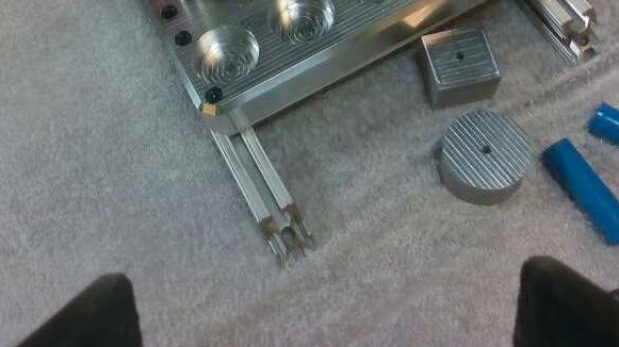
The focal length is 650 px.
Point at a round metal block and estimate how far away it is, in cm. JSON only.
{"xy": [485, 160], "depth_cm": 37.0}
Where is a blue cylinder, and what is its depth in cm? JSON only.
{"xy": [563, 160], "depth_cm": 37.8}
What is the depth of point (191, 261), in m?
0.393
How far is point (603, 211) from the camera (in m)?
0.364
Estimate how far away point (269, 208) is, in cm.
37.9
